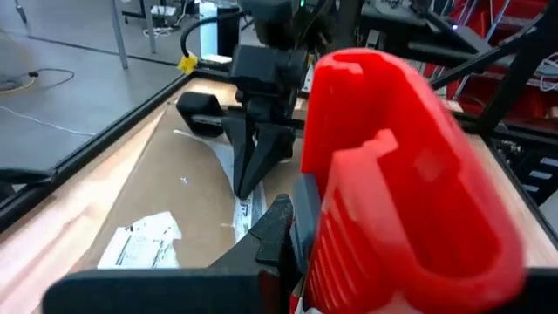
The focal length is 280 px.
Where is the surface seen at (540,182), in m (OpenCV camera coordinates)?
(0.640, 0.057, 0.691)

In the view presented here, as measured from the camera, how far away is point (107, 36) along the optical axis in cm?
314.2

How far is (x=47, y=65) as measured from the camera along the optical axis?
248.8 centimetres

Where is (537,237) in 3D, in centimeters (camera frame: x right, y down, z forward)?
(39.6, 12.0, 43.2)

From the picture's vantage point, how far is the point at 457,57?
1.007m

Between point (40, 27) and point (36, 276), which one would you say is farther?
point (40, 27)

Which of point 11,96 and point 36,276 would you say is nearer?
point 36,276

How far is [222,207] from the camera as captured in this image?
0.326 m

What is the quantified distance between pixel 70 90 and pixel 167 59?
3.189ft

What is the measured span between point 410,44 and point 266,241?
3.899 feet

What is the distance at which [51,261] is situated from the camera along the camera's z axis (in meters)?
0.312

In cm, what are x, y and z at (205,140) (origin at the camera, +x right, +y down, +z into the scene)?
(-10.2, -2.5, 37.8)

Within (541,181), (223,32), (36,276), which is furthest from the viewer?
(223,32)

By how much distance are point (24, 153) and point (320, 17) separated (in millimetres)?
2005

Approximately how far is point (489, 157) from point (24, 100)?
275.4cm

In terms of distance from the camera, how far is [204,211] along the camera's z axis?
319 millimetres

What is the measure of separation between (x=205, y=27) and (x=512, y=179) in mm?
1128

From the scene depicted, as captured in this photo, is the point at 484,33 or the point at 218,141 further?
the point at 484,33

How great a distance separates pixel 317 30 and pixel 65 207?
1.299ft

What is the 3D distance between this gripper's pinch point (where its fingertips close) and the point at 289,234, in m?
0.033

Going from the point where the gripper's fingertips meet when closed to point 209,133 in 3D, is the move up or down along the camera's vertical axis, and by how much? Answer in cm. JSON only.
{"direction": "up", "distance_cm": 5.3}

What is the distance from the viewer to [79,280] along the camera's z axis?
0.112ft

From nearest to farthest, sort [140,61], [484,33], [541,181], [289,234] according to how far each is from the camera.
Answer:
[289,234] → [541,181] → [484,33] → [140,61]

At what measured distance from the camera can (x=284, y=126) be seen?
0.313 metres

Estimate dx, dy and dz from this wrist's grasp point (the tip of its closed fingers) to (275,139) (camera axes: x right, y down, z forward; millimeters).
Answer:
(-17, -40, 192)

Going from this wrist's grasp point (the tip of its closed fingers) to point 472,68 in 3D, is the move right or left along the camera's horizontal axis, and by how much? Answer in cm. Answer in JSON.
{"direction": "right", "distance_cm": 39.7}

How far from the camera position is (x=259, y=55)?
27.3 centimetres
